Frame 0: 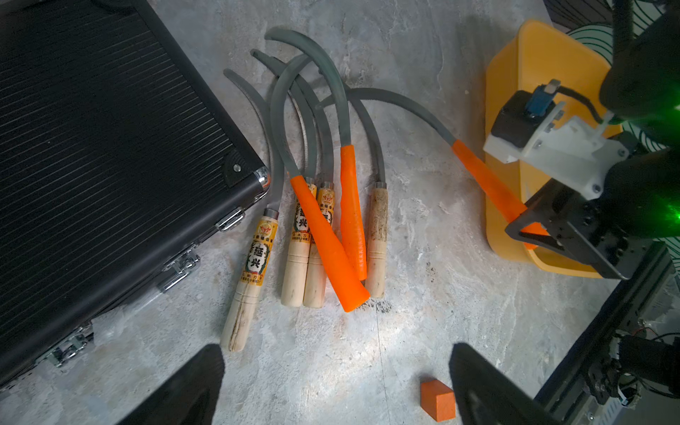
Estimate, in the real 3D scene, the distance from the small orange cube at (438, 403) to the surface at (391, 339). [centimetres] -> 8 centimeters.
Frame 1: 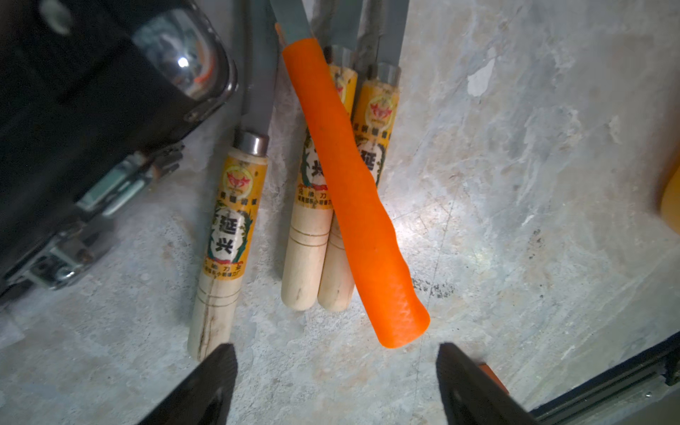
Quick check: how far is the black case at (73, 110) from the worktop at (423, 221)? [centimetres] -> 17 centimeters.
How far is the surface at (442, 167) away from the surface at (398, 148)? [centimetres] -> 3 centimeters.
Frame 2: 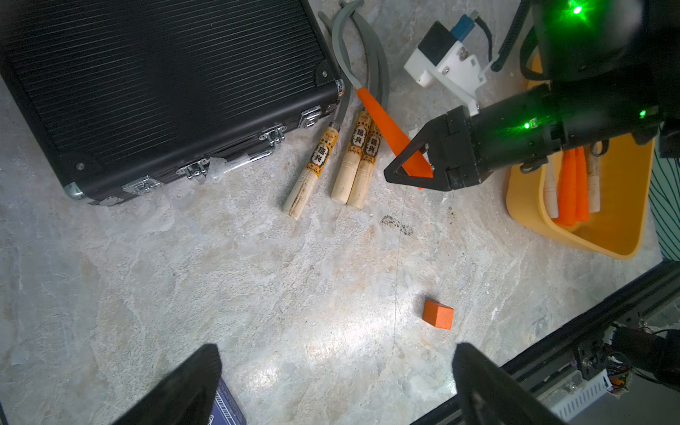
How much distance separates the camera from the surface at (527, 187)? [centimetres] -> 38 centimeters.
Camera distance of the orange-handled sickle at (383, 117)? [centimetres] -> 29 centimeters.
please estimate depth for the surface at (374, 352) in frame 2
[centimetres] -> 35 centimeters.
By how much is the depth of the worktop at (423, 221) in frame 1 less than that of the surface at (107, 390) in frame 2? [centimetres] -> 9 centimeters.
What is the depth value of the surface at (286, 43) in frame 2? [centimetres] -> 27 centimeters.
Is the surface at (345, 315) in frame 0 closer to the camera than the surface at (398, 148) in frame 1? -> No.
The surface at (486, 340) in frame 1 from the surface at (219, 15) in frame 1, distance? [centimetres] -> 32 centimeters.
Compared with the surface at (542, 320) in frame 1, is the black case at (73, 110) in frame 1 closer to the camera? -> Yes.
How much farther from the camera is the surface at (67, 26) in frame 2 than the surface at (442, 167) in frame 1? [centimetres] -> 6 centimeters.
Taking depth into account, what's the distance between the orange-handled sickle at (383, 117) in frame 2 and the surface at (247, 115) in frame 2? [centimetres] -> 16 centimeters.
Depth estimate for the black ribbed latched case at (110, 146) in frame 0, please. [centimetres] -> 18 centimeters.
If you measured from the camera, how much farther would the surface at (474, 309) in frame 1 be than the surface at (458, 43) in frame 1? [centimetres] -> 9 centimeters.
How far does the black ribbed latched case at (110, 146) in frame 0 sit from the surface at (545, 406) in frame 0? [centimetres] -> 64 centimeters.
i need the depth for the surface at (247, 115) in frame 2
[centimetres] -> 26 centimeters.
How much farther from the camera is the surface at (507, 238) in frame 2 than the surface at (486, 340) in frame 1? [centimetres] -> 19 centimeters.
